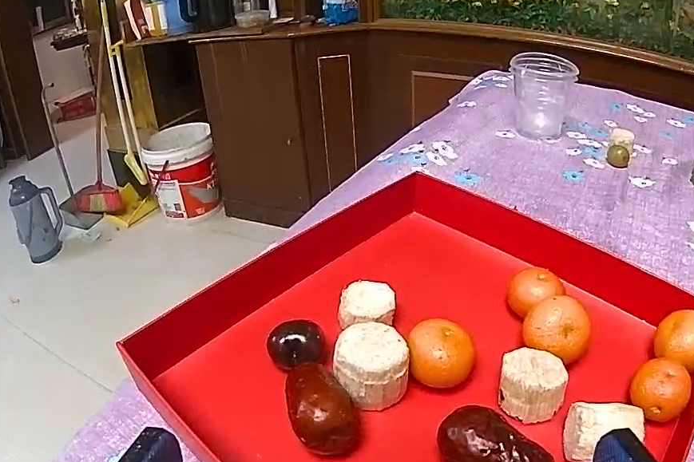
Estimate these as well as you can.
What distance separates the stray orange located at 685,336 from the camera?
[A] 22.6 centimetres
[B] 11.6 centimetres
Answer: [A]
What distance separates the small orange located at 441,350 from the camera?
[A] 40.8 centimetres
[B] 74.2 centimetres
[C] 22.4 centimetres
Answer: [C]
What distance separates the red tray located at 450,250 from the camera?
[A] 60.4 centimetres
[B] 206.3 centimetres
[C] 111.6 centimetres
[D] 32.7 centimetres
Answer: [D]
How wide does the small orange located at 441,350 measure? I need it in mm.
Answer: 31 millimetres.
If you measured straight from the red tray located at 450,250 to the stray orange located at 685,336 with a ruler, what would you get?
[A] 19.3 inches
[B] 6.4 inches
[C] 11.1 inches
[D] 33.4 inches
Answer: [B]
